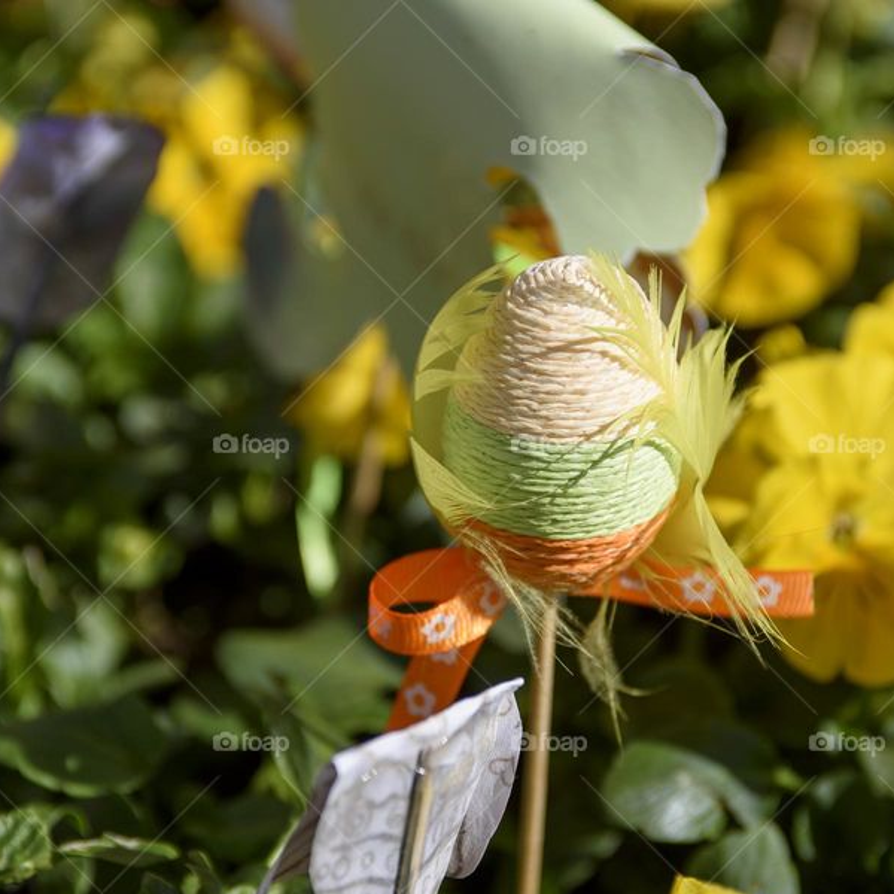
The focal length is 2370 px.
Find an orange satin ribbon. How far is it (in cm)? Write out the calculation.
Pixel: (483, 605)
Edges: (367, 628), (809, 578)
Size in the image = √((809 − 367)² + (628 − 578)²) = 445 px
Physical size ≈ 7.8 cm
Distance = focal length × physical size / size in the image = 2370 × 7.8 / 445 = 41.5 cm
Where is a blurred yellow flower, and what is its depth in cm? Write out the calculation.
Pixel: (856, 505)
Edges: (832, 356), (888, 681)
Size in the image = √((888 − 832)² + (681 − 356)²) = 330 px
Physical size ≈ 6.9 cm
Distance = focal length × physical size / size in the image = 2370 × 6.9 / 330 = 49.6 cm
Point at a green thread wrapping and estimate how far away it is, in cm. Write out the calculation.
Pixel: (560, 480)
Edges: (447, 465), (671, 495)
Size in the image = √((671 − 447)² + (495 − 465)²) = 226 px
Physical size ≈ 3.7 cm
Distance = focal length × physical size / size in the image = 2370 × 3.7 / 226 = 38.8 cm
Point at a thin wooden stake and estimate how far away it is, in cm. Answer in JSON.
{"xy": [535, 785], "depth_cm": 42.8}
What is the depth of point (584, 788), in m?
0.510
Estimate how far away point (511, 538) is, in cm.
39.3
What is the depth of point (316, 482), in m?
0.580
